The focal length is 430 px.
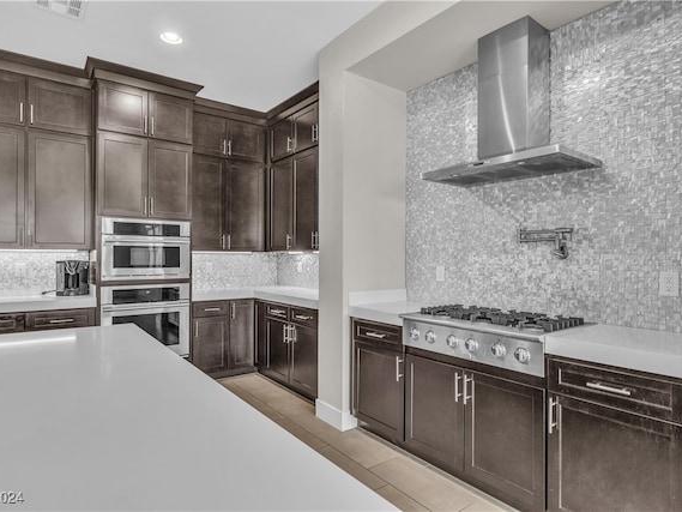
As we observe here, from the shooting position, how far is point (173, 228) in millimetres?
4055

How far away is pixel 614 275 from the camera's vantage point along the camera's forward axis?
2337 millimetres

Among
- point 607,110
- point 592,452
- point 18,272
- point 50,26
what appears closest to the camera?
point 592,452

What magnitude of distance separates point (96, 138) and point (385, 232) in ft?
8.68

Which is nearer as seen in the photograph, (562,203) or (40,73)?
(562,203)

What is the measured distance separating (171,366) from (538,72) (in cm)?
258

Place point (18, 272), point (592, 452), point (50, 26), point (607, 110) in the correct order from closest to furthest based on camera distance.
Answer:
1. point (592, 452)
2. point (607, 110)
3. point (50, 26)
4. point (18, 272)

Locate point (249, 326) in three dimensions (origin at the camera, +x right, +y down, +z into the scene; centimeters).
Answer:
(-99, 77, 461)

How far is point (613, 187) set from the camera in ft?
7.71

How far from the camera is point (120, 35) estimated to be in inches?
126

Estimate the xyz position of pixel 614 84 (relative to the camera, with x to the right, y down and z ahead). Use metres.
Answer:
(1.51, -0.95, 2.36)

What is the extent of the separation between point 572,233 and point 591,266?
0.23 meters

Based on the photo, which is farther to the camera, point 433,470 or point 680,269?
point 433,470

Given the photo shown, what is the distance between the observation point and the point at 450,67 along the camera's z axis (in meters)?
3.18

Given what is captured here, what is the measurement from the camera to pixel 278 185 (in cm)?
471

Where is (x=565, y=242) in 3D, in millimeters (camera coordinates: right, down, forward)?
(1343, -79, 2555)

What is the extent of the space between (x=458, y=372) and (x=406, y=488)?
73 cm

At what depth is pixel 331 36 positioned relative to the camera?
3246 millimetres

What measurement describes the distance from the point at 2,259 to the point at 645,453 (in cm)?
471

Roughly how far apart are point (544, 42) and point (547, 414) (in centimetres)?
216

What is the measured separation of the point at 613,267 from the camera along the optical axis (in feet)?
7.68

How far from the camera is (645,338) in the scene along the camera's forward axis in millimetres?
1974
